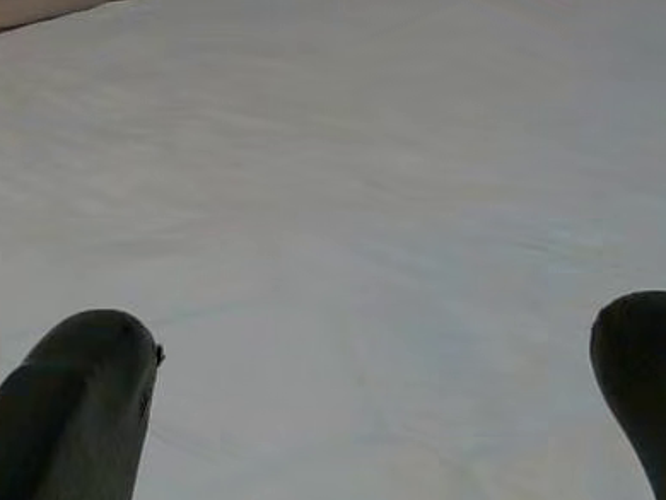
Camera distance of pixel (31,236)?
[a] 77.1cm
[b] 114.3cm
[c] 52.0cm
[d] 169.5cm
c
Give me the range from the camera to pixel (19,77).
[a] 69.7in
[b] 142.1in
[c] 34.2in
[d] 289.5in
c
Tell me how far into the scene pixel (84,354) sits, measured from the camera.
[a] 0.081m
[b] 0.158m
a
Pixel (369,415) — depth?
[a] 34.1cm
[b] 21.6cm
a
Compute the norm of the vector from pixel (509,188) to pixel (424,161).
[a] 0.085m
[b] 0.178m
a
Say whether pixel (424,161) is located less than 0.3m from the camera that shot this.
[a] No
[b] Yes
a
